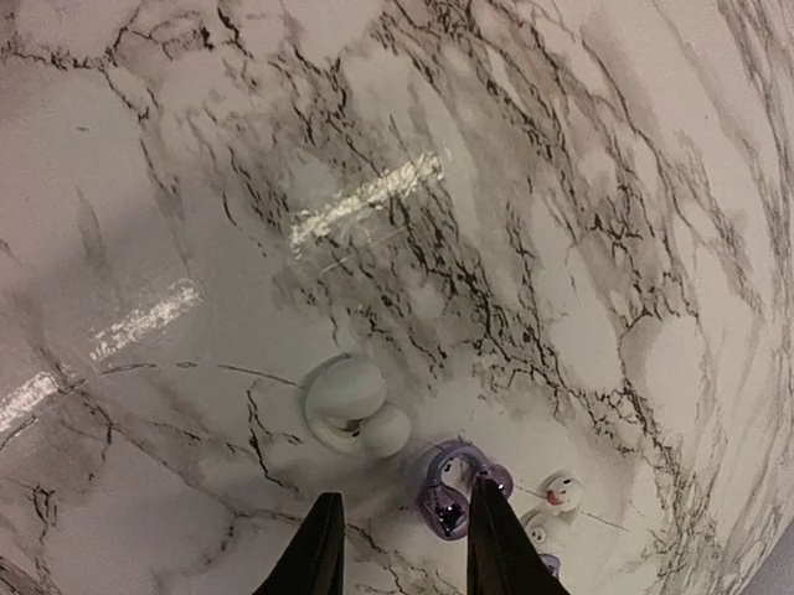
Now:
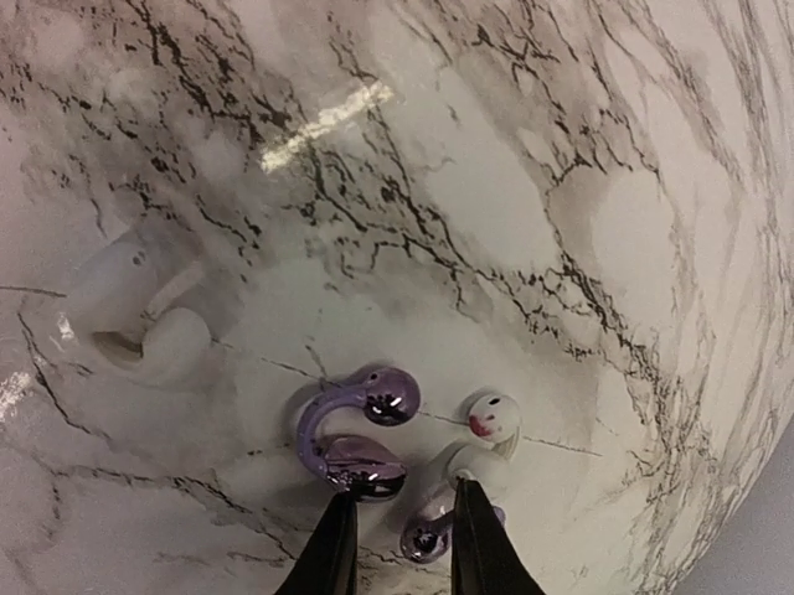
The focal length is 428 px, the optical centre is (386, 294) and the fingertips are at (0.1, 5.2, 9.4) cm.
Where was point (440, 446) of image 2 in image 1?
[524, 510]
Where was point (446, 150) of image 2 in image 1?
[564, 307]
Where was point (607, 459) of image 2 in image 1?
[632, 534]
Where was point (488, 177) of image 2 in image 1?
[586, 326]
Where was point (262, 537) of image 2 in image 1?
[386, 573]
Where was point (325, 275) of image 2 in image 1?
[480, 389]
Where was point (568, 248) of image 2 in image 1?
[629, 375]
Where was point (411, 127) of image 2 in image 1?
[546, 290]
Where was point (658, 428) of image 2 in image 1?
[674, 513]
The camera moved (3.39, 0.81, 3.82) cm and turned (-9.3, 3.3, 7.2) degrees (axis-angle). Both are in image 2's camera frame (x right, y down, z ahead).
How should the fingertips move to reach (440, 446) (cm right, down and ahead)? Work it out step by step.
Match in image 1: (524, 510)
Lens distortion: too large to triangulate
Depth: about 10.6 cm
Right of the camera = (x - centre x) * depth / focal length = (440 - 386) * 10.6 / 428 = 1.3 cm
Down from the camera = (y - centre y) * depth / focal length = (446 - 294) * 10.6 / 428 = 3.8 cm
From the fingertips = (right, down, depth) - fingertips = (1.3, 3.8, 10.6) - (0.1, 5.2, 9.4) = (1.2, -1.4, 1.2) cm
Would closing now pinch that exact spot? no
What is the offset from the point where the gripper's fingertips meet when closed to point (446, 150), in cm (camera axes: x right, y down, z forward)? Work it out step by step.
Match in image 1: (564, 307)
Lens distortion: too large to triangulate
Depth: about 8.8 cm
Right of the camera: about 1.3 cm
Down from the camera: about -3.1 cm
From the fingertips = (right, down, depth) - fingertips = (1.3, -3.1, 8.8) - (0.1, 5.2, 9.4) = (1.2, -8.3, -0.6) cm
Would closing now pinch that exact spot? no
